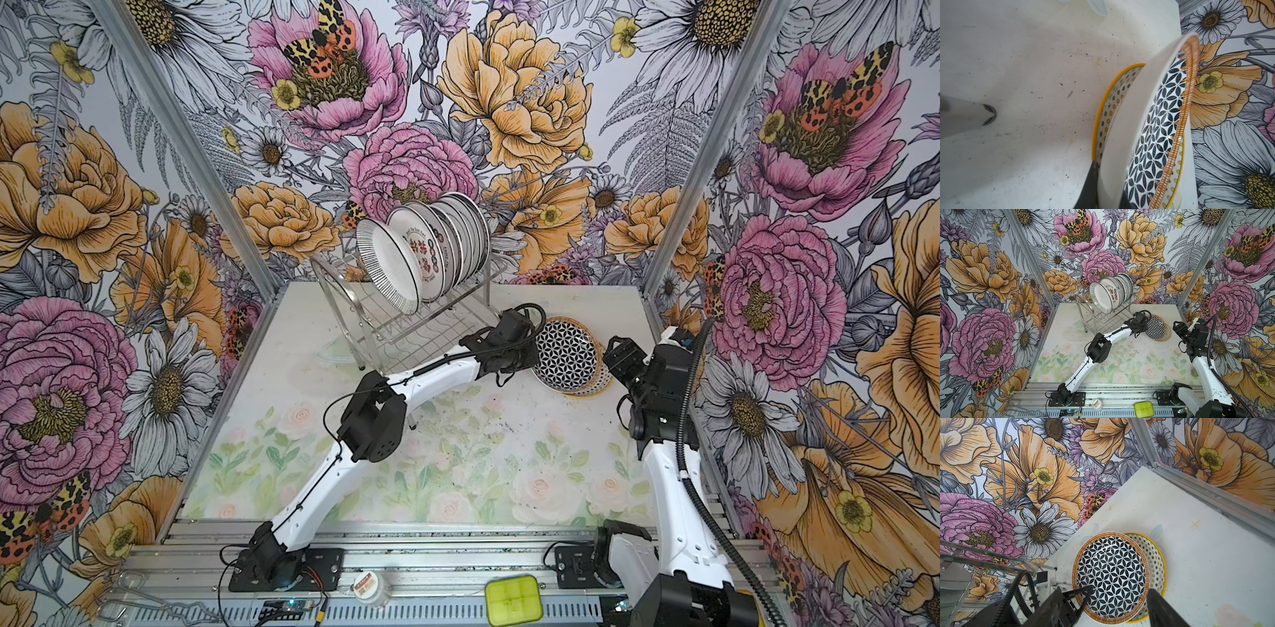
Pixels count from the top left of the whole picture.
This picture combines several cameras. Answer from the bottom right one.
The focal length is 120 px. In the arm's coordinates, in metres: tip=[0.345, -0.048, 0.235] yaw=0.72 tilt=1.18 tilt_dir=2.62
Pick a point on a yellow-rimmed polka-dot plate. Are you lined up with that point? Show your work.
Yellow-rimmed polka-dot plate: pixel (1156, 563)
Going straight down, the gripper lands at: (1171, 605)
Offset right in the picture ≈ -0.007 m
Offset up in the picture ≈ 0.082 m
Picture right, in the arm's axes = (cos(yaw), sin(yaw)) = (cos(0.72), sin(0.72)) = (0.752, 0.659)
Picture up, in the arm's axes = (-sin(yaw), cos(yaw)) = (-0.659, 0.752)
Move = offset right * picture right + offset up * picture up = -0.007 * (0.752, 0.659) + 0.082 * (-0.659, 0.752) = (-0.059, 0.057) m
New position = tip + move = (0.345, -0.048) + (-0.059, 0.057) = (0.286, 0.009) m
Length of the move = sqrt((-0.059)^2 + 0.057^2) = 0.082 m
Lined up (within 0.02 m)? 0.082 >= 0.02, so no
